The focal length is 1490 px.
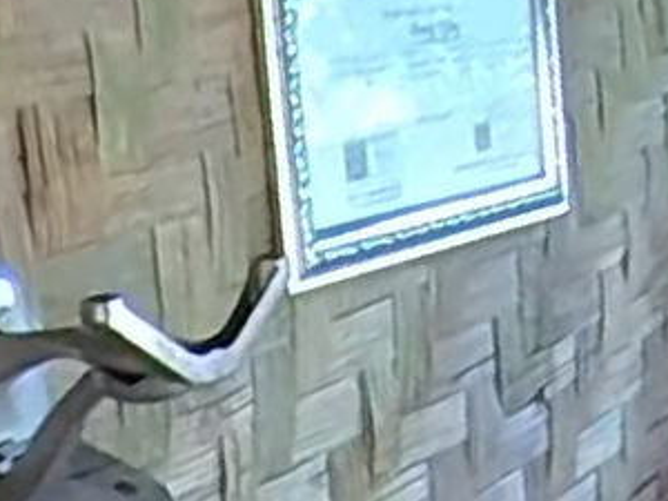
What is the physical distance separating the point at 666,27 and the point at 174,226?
27.20 inches

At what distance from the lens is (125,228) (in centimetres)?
86.3

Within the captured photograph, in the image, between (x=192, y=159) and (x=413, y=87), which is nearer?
(x=192, y=159)

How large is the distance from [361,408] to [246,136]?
230mm

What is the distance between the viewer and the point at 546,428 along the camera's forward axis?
49.44 inches

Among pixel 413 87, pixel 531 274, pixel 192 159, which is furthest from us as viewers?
pixel 531 274

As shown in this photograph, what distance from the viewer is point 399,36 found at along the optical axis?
41.75 inches

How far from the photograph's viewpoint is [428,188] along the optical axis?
3.567ft

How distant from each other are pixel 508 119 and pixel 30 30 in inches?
18.53

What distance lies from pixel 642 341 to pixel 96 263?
67.9 cm

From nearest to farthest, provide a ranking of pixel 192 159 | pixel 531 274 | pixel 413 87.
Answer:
pixel 192 159
pixel 413 87
pixel 531 274

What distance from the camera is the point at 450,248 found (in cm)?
112.4

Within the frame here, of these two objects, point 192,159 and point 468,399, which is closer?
point 192,159

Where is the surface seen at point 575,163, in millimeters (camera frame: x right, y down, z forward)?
(203, -73, 1261)

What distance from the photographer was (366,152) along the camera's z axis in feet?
3.371

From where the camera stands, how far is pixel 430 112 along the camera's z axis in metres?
1.089

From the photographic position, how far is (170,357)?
533 mm

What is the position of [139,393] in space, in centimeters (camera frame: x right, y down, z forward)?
(-7.4, 5.4, 56.8)

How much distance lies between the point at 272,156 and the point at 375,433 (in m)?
0.240

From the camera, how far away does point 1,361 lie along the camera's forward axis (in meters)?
0.620

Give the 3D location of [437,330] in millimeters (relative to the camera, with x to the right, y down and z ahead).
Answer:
(77, 60, 1118)

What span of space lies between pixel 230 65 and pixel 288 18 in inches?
2.13
